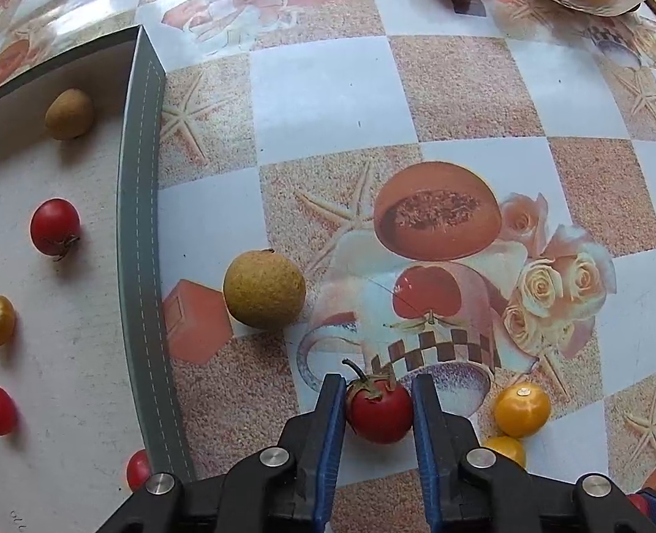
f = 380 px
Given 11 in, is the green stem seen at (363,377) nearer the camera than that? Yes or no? Yes
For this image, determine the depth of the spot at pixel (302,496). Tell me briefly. The depth is 2.7 in.
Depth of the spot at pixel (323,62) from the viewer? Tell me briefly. It's about 6.1 in away.
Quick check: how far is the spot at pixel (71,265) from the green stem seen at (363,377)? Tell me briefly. I get 5.0 in.
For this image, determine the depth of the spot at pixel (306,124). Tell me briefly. The camera is 5.9 in from the spot at pixel (306,124).
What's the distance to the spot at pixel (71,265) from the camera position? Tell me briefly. Close to 5.3 in.
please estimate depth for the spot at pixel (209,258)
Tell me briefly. 5.5 in, roughly.
